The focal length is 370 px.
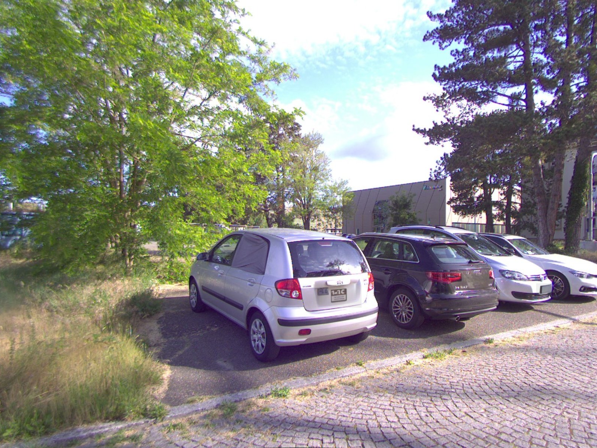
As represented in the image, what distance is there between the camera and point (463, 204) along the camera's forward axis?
46.3 metres

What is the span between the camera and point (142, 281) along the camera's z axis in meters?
6.84

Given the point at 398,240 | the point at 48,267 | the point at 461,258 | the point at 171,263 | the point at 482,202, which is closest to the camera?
the point at 461,258

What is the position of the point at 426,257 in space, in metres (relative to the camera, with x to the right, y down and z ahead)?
(2.00, 0.50, 5.71)

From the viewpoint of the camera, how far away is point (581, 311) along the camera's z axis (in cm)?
739

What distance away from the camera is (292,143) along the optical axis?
10886mm

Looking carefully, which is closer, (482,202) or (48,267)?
(48,267)

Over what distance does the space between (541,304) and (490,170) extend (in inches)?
457

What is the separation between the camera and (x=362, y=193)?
76.6m

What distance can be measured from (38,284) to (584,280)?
1165cm

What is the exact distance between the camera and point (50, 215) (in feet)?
19.7

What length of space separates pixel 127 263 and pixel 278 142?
5.17m

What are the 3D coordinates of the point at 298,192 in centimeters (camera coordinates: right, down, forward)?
(6, -387, 4660)

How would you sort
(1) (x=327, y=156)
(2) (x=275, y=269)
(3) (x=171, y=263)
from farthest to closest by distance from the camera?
(1) (x=327, y=156) → (3) (x=171, y=263) → (2) (x=275, y=269)

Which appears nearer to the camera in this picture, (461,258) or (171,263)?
(461,258)

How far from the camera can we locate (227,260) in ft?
17.3

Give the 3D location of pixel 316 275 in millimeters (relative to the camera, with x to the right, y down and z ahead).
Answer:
(207, 574, 4261)

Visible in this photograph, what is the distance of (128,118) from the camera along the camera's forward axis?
5.26 metres

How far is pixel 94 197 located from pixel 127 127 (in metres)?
2.18

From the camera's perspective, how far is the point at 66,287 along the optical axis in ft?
22.8

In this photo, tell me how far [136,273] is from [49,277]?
5.46 feet

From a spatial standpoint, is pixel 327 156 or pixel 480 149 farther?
pixel 327 156

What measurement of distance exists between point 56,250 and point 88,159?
3843 millimetres
